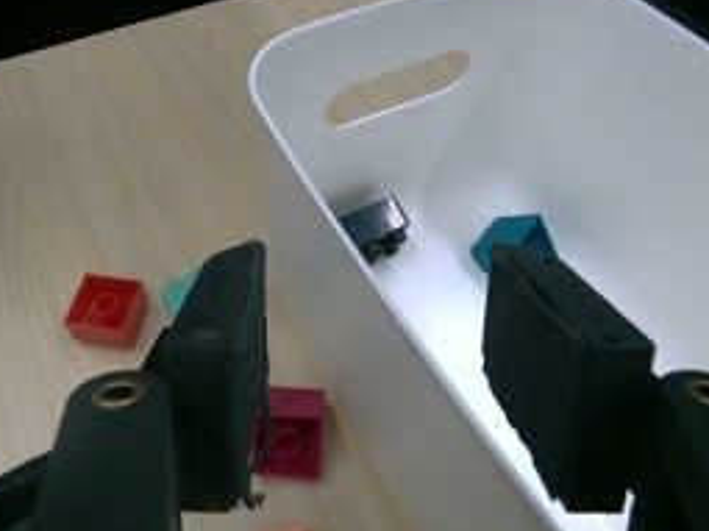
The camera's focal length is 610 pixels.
[request] depth of the small dark brick at (x=376, y=223)
In inches, please. Number only.
[reply] 13.0
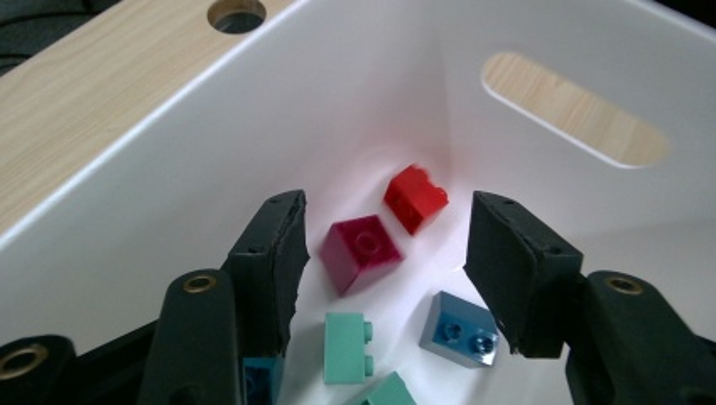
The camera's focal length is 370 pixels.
[request] depth of the mint brick at (x=350, y=346)
In inches, please. Number only.
[reply] 6.9
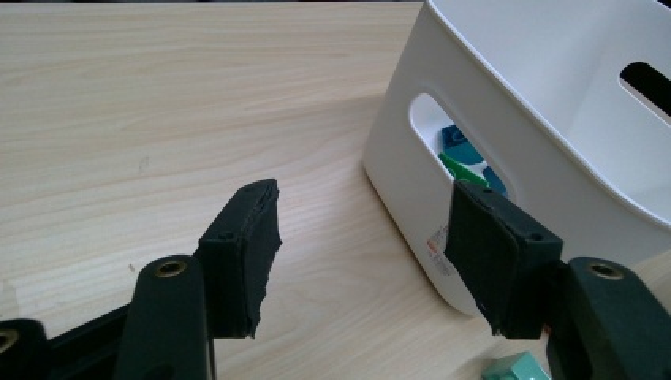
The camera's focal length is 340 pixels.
[request] depth of the white bin at (x=508, y=103)
In inches, please. Number only.
[reply] 6.0
